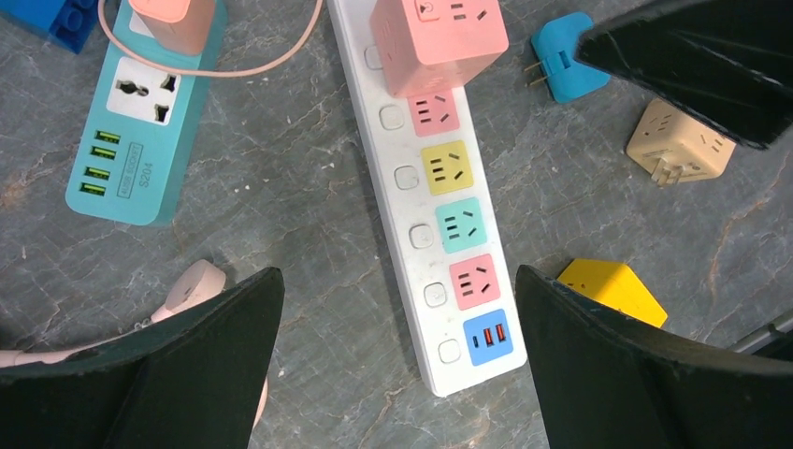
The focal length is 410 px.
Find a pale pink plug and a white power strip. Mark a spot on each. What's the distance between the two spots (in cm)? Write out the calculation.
Pale pink plug: at (441, 37), depth ~ 22.3 cm
White power strip: at (427, 170), depth ~ 28.2 cm
Difference in the image plane ~ 6.6 cm
Depth difference = 28.2 - 22.3 = 5.9 cm
Distance = sqrt(difference in the image plane**2 + depth difference**2) = sqrt(6.6**2 + 5.9**2) = 8.9 cm
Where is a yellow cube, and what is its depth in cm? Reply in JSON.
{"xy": [604, 280], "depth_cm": 29.3}
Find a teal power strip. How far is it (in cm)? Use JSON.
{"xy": [147, 107], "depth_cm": 23.8}
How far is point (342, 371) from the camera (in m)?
0.296
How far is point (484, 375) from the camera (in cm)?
29.2
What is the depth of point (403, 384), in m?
0.308
